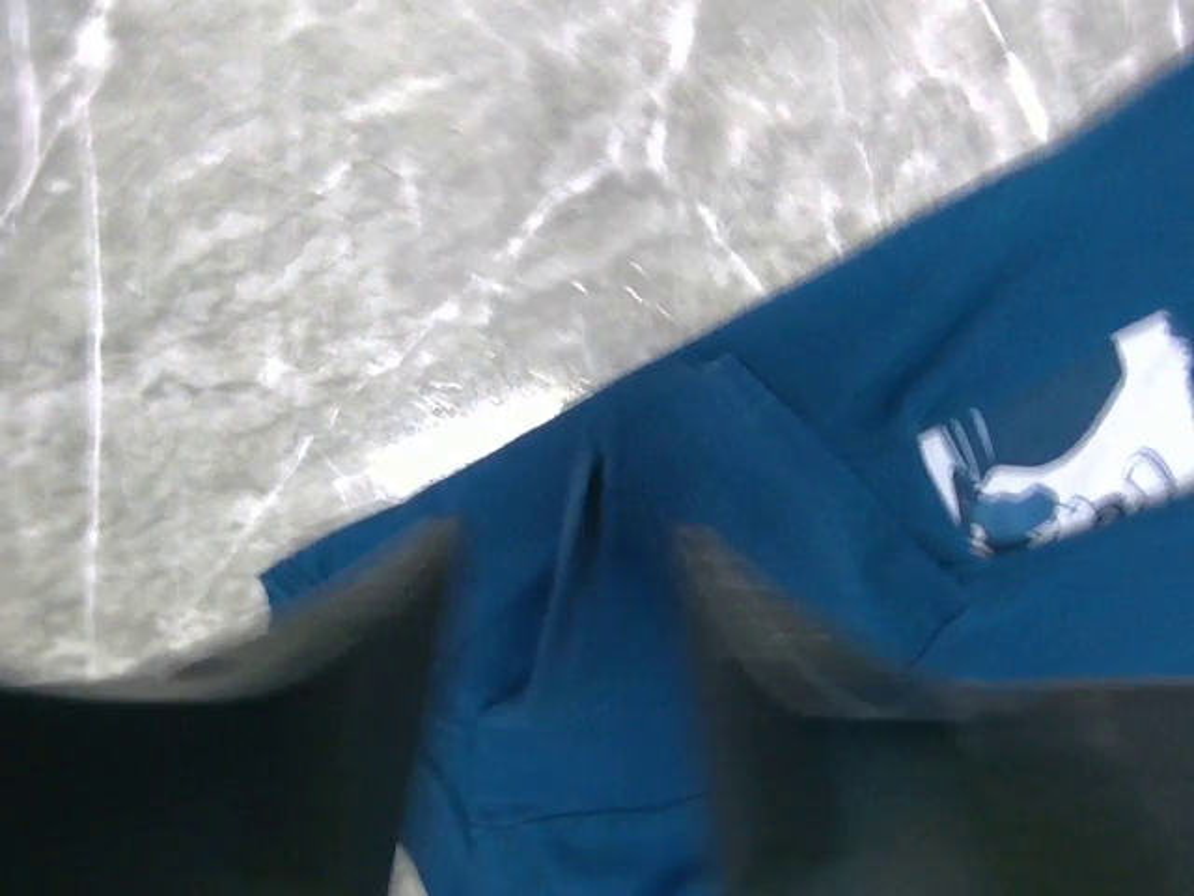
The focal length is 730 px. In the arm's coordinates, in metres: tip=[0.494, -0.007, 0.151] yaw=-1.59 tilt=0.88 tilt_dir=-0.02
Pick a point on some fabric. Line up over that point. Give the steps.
Fabric: pixel (780, 430)
Where the gripper would land: (581, 499)
Error right in the image: about 0.075 m
Error up in the image: about 0.026 m
Image right, in the arm's axes = (cos(yaw), sin(yaw)) = (cos(-1.59), sin(-1.59)) = (-0.019, -1.000)
Image up, in the arm's axes = (-sin(yaw), cos(yaw)) = (1.000, -0.019)
Move = error right * image right + error up * image up = 0.075 * (-0.019, -1.000) + 0.026 * (1.000, -0.019) = (0.025, -0.075) m
Goal = tip + move = (0.494, -0.007) + (0.025, -0.075) = (0.519, -0.082) m
Length of the move = sqrt(0.025^2 + (-0.075)^2) = 0.079 m
Lined up already (within 0.02 m)? 0.079 >= 0.02, so no
